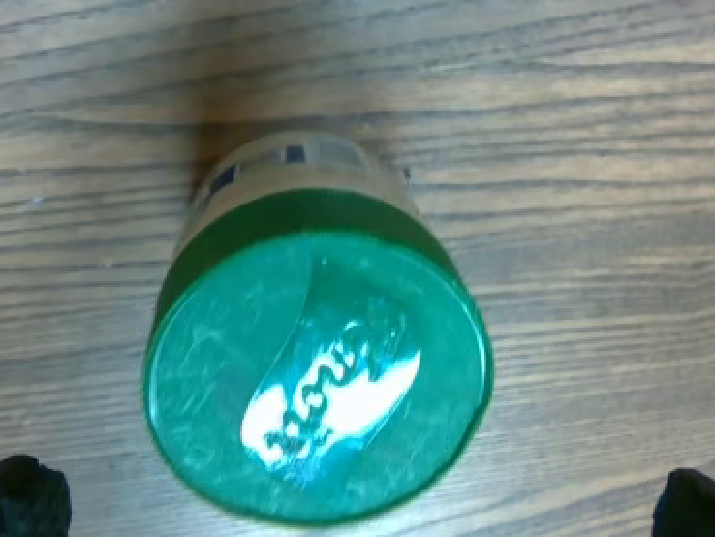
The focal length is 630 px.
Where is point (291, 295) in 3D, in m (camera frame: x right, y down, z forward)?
(-0.011, 0.005, 0.107)

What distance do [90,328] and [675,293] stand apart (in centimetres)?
19.6

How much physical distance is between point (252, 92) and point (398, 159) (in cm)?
4.6

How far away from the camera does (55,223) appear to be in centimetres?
18.2

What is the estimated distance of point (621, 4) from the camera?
0.178 meters

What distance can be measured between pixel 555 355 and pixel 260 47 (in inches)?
5.60

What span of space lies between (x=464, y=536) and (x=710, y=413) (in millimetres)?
108

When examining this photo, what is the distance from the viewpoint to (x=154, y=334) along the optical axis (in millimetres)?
108

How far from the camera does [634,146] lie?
0.195 meters

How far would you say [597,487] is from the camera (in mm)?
251

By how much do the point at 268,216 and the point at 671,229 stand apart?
155 mm

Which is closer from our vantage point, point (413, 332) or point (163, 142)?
point (413, 332)

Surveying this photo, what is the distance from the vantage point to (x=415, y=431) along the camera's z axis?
4.77 inches

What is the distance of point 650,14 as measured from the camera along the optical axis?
0.591 feet

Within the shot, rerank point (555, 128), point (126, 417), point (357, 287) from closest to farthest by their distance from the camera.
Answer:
point (357, 287)
point (555, 128)
point (126, 417)

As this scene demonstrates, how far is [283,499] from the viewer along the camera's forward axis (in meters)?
0.124

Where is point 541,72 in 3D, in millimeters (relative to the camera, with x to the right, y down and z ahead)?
(53, -57, 183)

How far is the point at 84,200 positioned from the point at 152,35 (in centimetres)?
5.1

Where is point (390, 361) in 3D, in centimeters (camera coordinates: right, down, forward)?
(0.6, 1.7, 11.4)

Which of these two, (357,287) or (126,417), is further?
(126,417)

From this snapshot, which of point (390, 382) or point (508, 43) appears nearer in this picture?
point (390, 382)

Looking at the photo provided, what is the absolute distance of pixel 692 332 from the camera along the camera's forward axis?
0.227 m

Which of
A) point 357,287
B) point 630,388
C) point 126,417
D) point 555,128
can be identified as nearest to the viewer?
point 357,287
